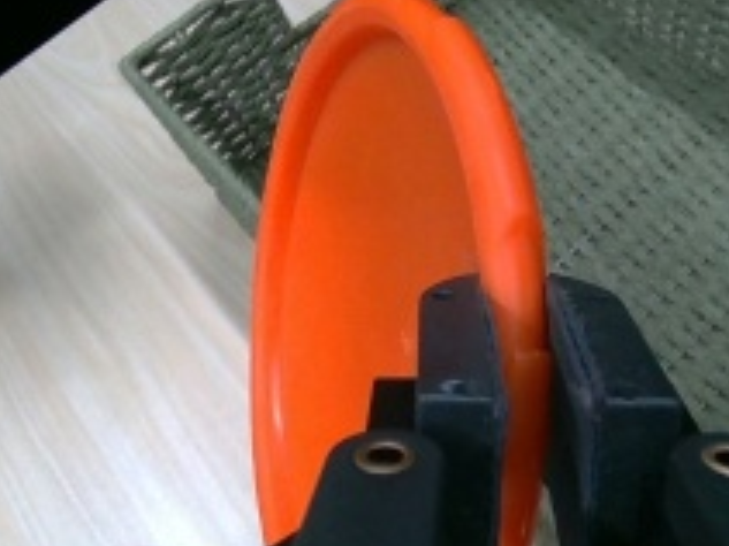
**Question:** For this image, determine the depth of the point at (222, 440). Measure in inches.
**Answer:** I'd estimate 16.2 inches.

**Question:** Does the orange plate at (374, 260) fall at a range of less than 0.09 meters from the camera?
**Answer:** no

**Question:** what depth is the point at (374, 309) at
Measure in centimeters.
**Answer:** I'd estimate 21.6 centimeters.

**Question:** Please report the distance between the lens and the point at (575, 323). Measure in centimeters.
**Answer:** The point at (575, 323) sits about 8.7 centimeters away.

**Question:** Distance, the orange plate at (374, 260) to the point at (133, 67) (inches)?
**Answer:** Best guess: 8.9 inches.

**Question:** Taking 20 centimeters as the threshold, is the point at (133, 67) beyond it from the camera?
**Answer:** yes

